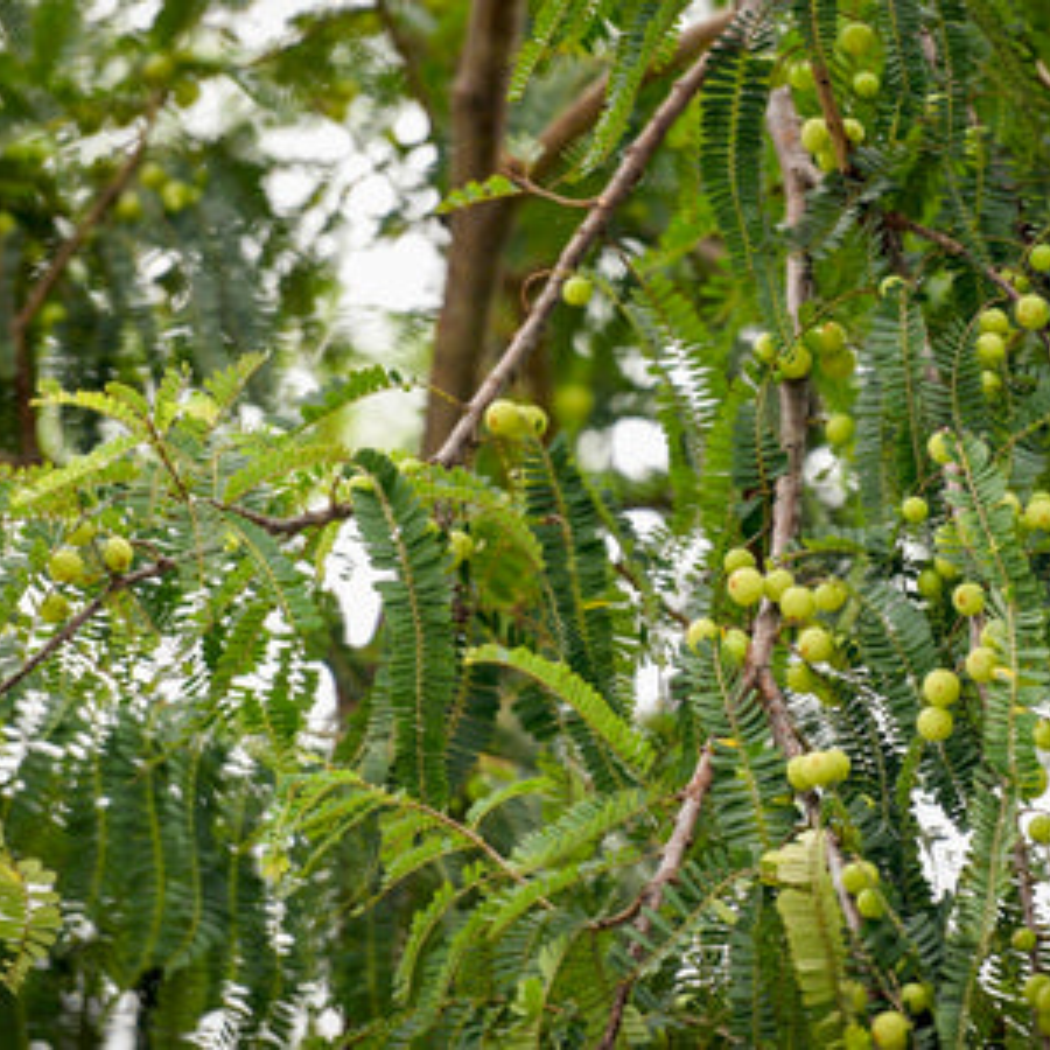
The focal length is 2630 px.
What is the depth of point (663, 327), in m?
1.433
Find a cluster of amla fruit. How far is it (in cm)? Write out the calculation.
Position in the image: (852, 75)
Edges: (813, 159), (866, 22)
Size in pixels = sqrt((866 - 813)^2 + (159 - 22)^2) = 147 px
Physical size: about 8.0 cm
Depth = focal length * physical size / size in pixels = 2630 * 8.0 / 147 = 143.1 cm
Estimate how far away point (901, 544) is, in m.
1.287
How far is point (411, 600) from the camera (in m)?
1.238
